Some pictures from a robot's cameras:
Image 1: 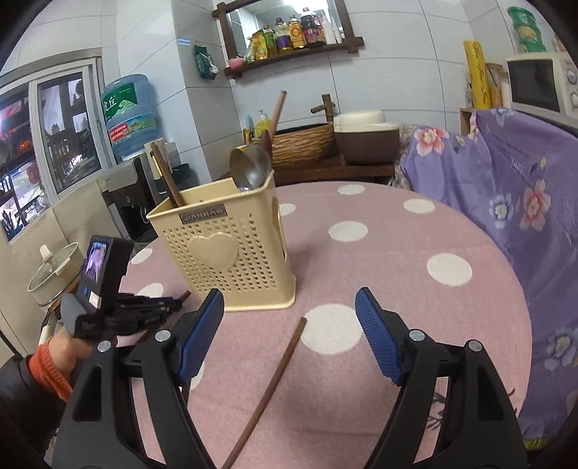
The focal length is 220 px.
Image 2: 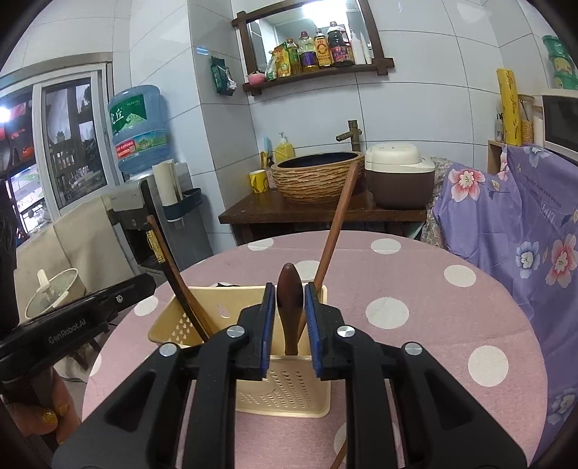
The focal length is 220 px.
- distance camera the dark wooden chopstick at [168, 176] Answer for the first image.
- Estimated at 24.8 centimetres.
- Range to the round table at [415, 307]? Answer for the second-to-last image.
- I'd say 21.7 centimetres.
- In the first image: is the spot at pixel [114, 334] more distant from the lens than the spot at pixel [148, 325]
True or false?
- False.
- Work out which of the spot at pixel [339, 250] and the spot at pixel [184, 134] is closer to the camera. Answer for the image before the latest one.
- That would be the spot at pixel [339, 250].
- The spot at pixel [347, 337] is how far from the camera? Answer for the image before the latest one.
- Looks like 21.0 centimetres.
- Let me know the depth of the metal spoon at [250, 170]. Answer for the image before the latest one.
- Depth: 21.8 centimetres.
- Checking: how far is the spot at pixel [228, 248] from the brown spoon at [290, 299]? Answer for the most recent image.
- It comes to 98.7 centimetres.
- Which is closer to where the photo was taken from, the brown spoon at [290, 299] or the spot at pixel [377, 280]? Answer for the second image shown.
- The brown spoon at [290, 299] is closer to the camera.
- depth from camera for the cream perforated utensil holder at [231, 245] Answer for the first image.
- The cream perforated utensil holder at [231, 245] sits about 21.9 centimetres away.
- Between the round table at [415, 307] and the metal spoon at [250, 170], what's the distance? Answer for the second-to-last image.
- Approximately 23.9 centimetres.
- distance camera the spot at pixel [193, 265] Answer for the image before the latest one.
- Roughly 23.9 centimetres from the viewpoint.
